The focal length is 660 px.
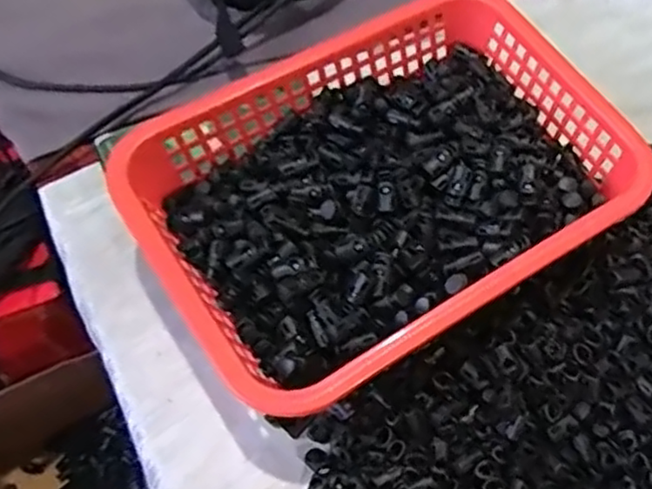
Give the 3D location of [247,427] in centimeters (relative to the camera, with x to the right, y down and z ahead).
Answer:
(-4.7, 11.7, 42.8)

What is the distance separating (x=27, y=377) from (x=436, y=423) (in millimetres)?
584

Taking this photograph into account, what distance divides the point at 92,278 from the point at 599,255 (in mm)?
345

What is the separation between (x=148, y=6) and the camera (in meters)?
0.62

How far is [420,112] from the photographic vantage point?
45.7 cm

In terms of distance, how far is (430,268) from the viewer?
0.41m

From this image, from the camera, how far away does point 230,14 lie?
1.863 feet

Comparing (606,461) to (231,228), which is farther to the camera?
(231,228)

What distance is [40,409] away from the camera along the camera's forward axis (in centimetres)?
86.3

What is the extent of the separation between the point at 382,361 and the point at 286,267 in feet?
0.29

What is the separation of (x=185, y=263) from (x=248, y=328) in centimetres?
5.7

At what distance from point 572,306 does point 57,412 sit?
0.70 meters

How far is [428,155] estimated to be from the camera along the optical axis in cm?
44.9

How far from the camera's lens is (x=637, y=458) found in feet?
1.16

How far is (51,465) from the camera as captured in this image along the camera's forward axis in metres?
0.92

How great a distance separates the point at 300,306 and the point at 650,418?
220mm

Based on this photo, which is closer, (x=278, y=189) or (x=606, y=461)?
(x=606, y=461)

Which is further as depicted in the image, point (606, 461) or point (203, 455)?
point (203, 455)

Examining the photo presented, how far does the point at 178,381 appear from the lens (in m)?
0.45

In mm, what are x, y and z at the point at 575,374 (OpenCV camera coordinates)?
(150, 78, 371)

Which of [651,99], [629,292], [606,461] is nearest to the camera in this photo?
[606,461]

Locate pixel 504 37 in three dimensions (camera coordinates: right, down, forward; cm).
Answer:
(13.3, -15.1, 49.0)

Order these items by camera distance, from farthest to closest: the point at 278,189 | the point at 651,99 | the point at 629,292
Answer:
the point at 651,99 > the point at 278,189 > the point at 629,292
